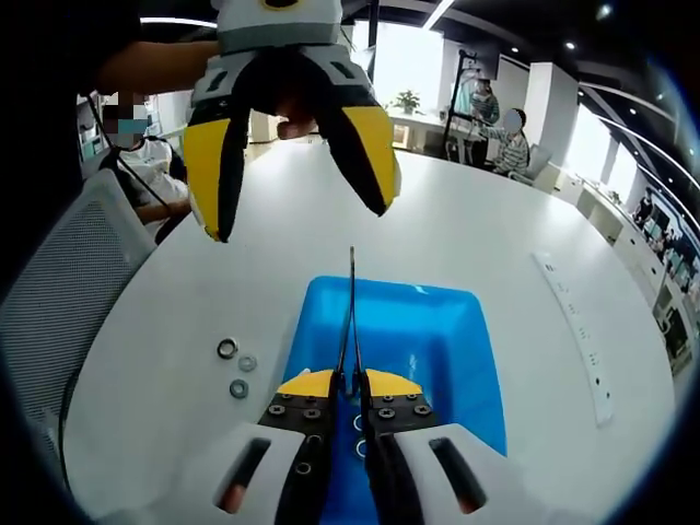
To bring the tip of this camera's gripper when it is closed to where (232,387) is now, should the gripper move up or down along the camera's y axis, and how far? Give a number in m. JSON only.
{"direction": "down", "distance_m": 0.028}

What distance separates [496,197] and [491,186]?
0.279ft

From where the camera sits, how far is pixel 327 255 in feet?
0.84

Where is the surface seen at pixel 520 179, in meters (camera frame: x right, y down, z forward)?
(1.444, -0.751, 1.488)

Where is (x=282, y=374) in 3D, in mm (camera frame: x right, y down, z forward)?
(-51, 80, 154)

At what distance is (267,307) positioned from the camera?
0.20m

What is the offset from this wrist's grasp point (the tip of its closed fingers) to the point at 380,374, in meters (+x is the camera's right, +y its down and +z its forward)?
(0.010, -0.010, -0.023)

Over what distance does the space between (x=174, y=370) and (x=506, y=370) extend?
0.947 feet

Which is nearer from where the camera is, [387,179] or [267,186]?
[387,179]

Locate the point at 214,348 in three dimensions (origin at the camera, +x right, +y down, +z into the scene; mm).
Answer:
(-114, 68, 161)

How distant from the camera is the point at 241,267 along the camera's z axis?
0.23m

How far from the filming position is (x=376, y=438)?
0.06m

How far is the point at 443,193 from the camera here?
42.1cm

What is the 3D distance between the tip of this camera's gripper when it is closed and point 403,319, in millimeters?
63

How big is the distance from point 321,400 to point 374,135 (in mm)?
105

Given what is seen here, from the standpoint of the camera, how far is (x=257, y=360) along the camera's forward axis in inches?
6.28

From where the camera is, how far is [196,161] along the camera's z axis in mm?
63

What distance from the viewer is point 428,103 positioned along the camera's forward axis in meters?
2.94

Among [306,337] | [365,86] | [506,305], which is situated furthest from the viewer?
[506,305]

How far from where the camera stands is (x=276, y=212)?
1.051ft

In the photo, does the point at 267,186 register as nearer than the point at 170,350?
No

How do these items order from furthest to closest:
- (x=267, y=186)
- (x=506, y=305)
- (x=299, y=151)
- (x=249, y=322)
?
(x=299, y=151) → (x=267, y=186) → (x=506, y=305) → (x=249, y=322)

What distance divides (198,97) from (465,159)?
2369 mm

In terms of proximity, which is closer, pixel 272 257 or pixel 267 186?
pixel 272 257

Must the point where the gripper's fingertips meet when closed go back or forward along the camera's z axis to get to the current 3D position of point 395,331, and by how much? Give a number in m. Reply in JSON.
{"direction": "forward", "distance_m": 0.054}

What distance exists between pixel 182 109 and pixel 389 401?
189.33 inches

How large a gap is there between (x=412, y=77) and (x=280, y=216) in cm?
390.0
